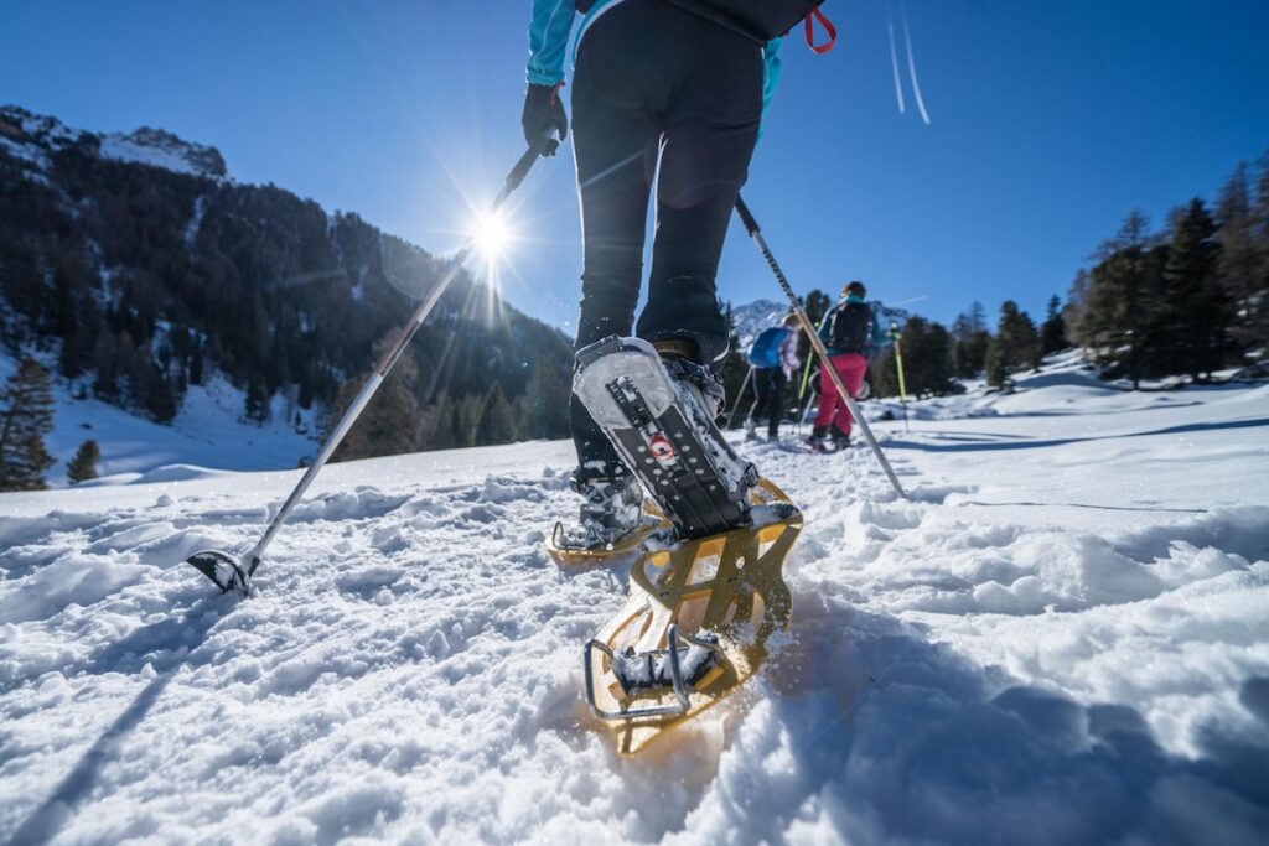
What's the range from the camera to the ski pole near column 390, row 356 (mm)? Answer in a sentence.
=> It's about 1104 millimetres away.
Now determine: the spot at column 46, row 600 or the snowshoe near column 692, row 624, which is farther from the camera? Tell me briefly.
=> The spot at column 46, row 600, I'd say.
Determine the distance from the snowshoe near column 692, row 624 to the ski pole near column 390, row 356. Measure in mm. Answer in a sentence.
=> I get 733 millimetres.
